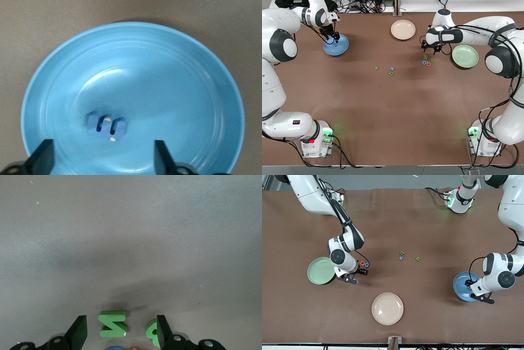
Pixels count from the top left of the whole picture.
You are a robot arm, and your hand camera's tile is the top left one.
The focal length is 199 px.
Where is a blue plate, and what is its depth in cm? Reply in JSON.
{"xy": [165, 81], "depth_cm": 18.6}
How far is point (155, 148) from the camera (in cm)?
14.5
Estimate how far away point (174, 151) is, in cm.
20.4
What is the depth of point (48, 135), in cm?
19.9
